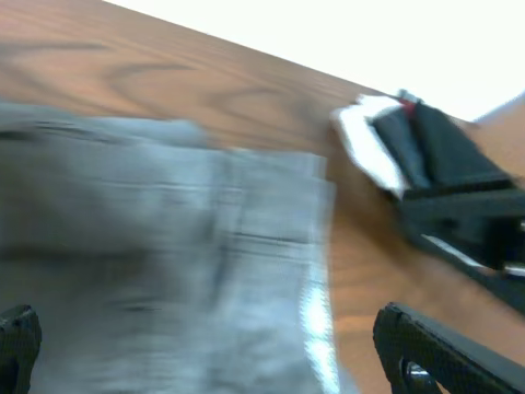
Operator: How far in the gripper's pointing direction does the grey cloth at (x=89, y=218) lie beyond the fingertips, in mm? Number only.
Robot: 139
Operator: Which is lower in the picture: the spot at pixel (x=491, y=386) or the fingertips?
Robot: the spot at pixel (x=491, y=386)
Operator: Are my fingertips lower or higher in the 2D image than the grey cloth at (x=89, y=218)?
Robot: lower
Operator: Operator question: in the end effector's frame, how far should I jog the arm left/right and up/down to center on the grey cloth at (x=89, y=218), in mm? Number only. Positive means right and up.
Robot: [-82, -46]
